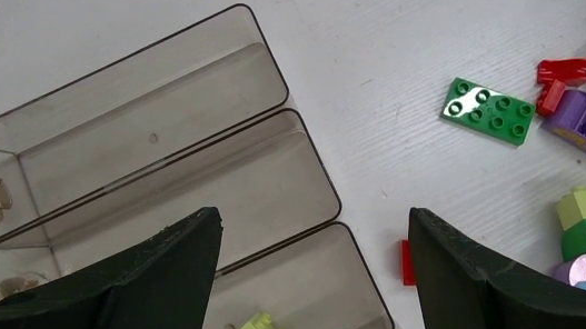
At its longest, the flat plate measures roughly 0.06 m.
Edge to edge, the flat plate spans 0.03 m.
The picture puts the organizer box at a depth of 0.34 m.
